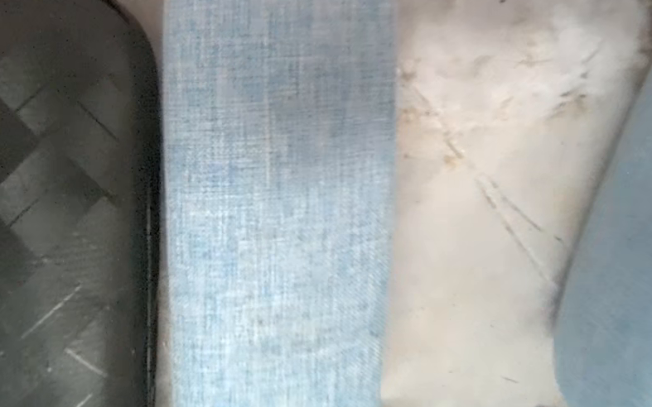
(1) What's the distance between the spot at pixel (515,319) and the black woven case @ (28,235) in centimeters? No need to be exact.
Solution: My estimate is 16 cm.
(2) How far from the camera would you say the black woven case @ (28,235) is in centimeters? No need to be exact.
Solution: Somewhere near 14 cm.
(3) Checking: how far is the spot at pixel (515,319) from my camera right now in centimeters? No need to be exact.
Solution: Close to 21 cm.
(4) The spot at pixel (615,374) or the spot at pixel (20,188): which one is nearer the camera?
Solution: Pretty sure it's the spot at pixel (20,188).
